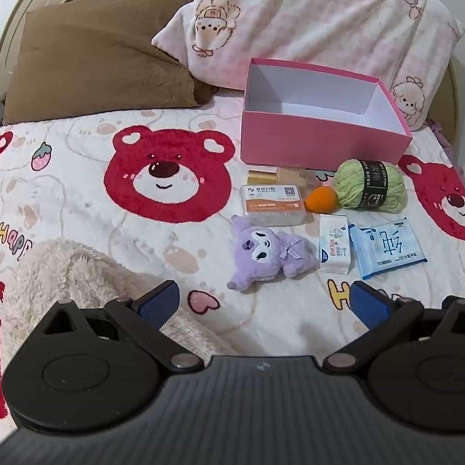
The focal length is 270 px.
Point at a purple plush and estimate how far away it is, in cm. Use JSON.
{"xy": [262, 250], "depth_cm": 32.3}
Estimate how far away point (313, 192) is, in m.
0.402
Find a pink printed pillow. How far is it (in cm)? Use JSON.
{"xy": [214, 38], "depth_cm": 43.8}
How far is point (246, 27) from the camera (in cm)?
42.9
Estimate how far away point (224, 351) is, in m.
0.209
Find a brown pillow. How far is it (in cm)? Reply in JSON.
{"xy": [87, 55], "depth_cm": 42.5}
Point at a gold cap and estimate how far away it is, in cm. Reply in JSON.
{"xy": [255, 178], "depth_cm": 42.0}
